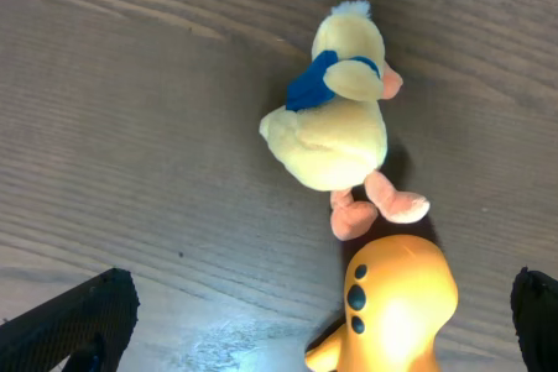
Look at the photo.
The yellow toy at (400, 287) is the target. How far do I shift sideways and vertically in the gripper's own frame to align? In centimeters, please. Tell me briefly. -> Go 4.4 centimetres right and 9.1 centimetres down.
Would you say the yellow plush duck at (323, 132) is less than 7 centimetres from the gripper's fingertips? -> No
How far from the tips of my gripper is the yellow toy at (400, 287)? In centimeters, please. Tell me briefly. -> About 13.7 centimetres from the yellow toy at (400, 287).
